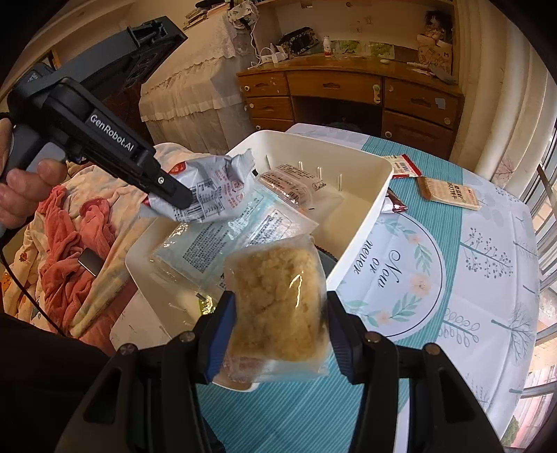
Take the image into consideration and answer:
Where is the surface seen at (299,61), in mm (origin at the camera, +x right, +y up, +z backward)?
(115, 983, -860)

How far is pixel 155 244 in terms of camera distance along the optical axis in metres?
0.28

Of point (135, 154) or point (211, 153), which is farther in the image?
point (211, 153)

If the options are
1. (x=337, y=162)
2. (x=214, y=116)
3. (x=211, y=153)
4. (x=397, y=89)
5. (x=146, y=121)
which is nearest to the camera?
(x=337, y=162)

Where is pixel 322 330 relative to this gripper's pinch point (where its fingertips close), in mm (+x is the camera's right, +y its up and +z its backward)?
(23, -13, 22)

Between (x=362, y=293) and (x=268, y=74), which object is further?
(x=268, y=74)

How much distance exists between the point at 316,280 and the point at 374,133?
1.41 metres

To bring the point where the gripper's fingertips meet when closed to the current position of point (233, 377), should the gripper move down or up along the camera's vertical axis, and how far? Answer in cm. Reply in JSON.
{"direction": "down", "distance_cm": 4.9}

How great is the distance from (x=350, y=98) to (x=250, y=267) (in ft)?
3.28

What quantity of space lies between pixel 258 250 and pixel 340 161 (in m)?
0.23

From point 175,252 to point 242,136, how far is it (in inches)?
54.52

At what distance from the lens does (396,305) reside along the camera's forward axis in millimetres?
223

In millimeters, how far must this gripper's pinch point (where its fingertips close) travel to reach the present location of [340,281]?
129

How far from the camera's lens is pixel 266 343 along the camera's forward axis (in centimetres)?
10.6

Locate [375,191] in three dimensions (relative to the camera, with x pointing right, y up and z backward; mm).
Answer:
(142, 72, -286)

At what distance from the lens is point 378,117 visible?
0.89 meters

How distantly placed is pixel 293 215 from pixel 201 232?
0.357 feet

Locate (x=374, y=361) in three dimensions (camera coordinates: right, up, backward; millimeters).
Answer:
(34, -44, -62)

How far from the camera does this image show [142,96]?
1.57 meters

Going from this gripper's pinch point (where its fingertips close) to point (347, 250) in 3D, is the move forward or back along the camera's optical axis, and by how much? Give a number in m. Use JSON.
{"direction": "forward", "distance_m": 0.051}

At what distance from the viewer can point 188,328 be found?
22.2cm

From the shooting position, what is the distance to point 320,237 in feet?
0.98

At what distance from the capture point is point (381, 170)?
0.834 feet

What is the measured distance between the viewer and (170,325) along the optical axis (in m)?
0.19

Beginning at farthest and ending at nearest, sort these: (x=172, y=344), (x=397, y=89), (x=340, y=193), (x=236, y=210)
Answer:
(x=397, y=89), (x=340, y=193), (x=236, y=210), (x=172, y=344)

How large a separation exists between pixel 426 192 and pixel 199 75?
1.48 meters

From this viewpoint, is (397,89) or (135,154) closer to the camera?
(135,154)
